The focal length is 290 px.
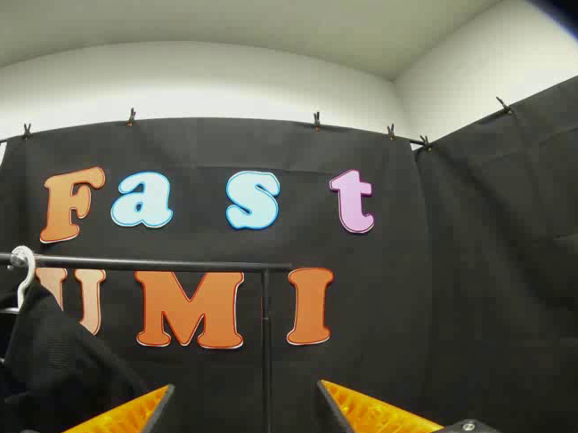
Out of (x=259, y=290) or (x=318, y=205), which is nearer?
(x=259, y=290)

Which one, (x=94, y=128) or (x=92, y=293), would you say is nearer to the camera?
(x=92, y=293)

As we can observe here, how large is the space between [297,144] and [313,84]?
1.221 m

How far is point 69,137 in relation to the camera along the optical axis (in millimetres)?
1040

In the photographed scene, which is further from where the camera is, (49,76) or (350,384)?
(49,76)

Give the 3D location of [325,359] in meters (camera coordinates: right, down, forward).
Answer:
(0.162, 0.614, 0.962)

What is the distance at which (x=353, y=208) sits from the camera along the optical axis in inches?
48.14

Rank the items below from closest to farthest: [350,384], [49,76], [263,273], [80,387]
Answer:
[80,387]
[263,273]
[350,384]
[49,76]

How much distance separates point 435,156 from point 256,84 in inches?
52.43

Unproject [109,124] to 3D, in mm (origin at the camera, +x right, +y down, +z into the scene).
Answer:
(-834, -544, 1115)

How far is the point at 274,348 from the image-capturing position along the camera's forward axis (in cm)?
93.6

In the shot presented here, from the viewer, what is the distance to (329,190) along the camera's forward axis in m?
1.228

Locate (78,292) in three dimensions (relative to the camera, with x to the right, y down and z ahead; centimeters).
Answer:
(-78.3, 30.7, 81.6)

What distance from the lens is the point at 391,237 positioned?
122.0cm

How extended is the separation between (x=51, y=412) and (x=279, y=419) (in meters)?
0.952

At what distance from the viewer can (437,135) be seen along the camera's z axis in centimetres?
213.4

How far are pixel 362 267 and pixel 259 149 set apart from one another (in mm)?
718

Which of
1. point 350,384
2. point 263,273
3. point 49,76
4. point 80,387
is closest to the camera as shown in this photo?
point 80,387

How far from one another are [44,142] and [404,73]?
3.147 metres

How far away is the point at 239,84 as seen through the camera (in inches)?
71.53

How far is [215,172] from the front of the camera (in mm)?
1131

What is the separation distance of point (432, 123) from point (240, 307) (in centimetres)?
233.7

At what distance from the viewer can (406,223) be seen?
1.270 meters
